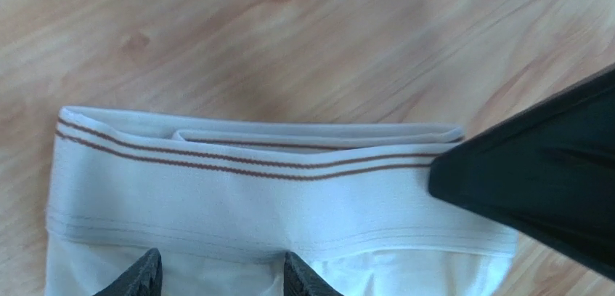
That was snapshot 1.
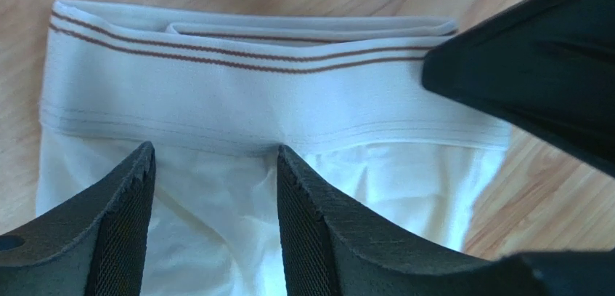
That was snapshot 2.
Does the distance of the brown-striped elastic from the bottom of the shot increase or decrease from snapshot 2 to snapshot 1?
Decrease.
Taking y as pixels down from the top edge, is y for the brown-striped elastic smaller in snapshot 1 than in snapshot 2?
No.
